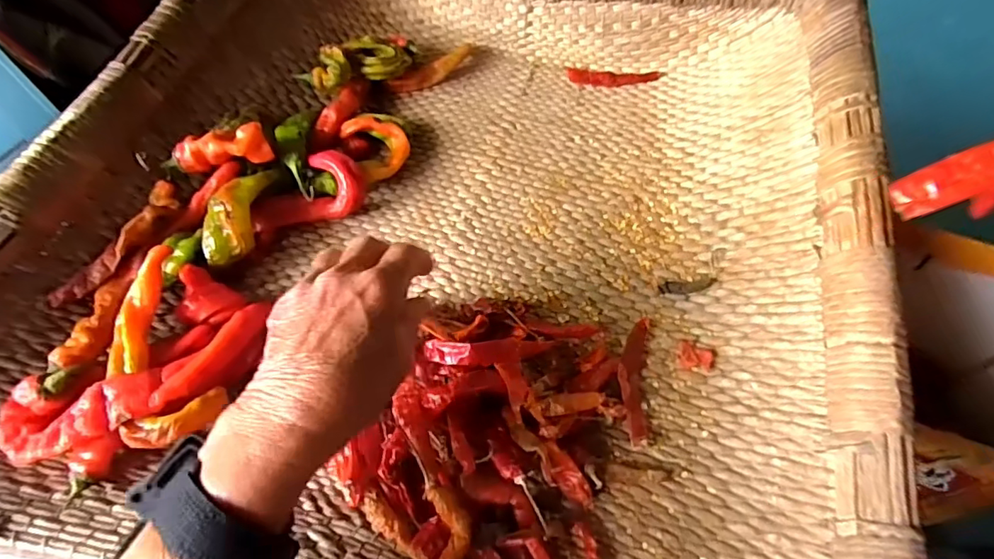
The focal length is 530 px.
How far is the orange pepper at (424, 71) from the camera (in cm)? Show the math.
Opposite edges: (390, 91), (475, 48)
Physical size ≈ 10.1 cm
Apparent size = √((475 - 390)² + (91 - 48)²) = 95 px
Depth = focal length · physical size / apparent size = 530 · 10.1 / 95 = 56.3 cm
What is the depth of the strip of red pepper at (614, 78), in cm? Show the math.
Opposite edges: (565, 71), (663, 76)
Physical size ≈ 10.5 cm
Apparent size = √((663 - 565)² + (76 - 71)²) = 98 px
Depth = focal length · physical size / apparent size = 530 · 10.5 / 98 = 56.8 cm
